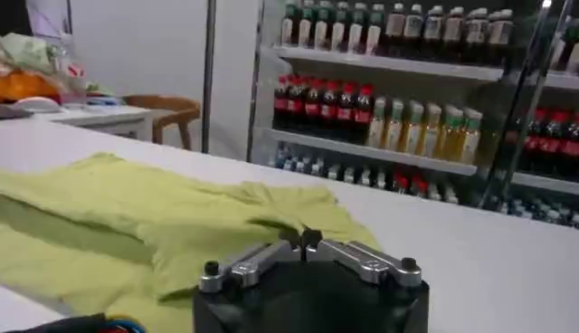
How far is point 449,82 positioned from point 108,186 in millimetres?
1506

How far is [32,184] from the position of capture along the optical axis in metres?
0.396

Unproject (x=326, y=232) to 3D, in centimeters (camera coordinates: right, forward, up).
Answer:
(4.2, 38.3, -7.6)

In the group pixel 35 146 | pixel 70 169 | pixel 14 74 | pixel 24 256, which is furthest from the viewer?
pixel 14 74

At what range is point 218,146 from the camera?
84.00 inches

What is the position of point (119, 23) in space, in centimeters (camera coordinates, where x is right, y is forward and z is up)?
(-125.0, 213.9, 107.6)

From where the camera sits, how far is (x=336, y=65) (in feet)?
5.039

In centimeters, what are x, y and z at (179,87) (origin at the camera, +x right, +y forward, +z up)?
(-80.5, 211.8, 60.2)

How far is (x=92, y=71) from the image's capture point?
2.313m

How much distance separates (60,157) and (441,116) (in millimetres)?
1247

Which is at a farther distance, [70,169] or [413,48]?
[413,48]

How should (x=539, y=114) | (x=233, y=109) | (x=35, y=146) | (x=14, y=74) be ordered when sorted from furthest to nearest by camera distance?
(x=233, y=109) > (x=539, y=114) > (x=14, y=74) > (x=35, y=146)

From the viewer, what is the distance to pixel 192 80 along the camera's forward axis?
207.0 cm

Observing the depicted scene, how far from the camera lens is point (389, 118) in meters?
1.241

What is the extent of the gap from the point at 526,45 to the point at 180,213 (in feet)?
3.795

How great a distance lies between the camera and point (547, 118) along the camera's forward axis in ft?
3.613

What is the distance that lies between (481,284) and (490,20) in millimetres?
1123

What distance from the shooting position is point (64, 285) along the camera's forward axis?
24.5 cm

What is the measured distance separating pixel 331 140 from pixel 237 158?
3.289ft

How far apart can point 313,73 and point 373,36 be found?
1.512 ft

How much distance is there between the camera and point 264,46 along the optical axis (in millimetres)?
1212

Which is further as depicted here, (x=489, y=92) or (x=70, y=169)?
(x=489, y=92)

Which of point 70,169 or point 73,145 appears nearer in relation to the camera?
point 70,169
